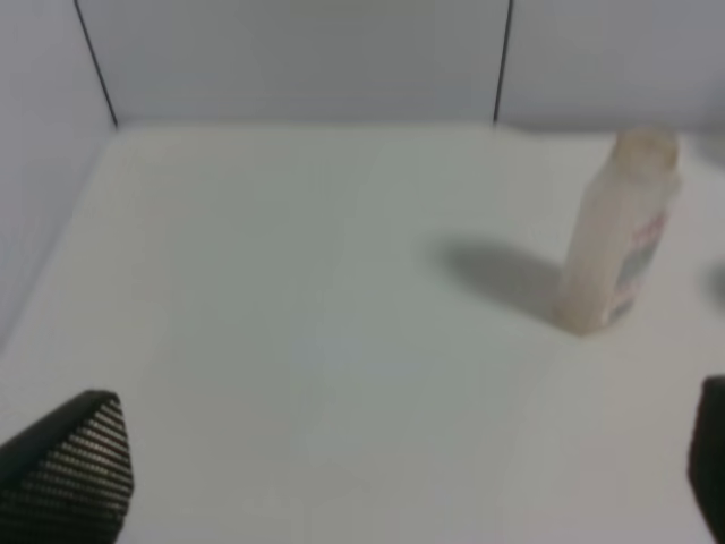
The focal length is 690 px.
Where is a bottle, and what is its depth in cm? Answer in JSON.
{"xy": [630, 195], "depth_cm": 43.0}
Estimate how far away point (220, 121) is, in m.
0.74
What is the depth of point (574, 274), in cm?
49.3
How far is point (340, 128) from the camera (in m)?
0.75
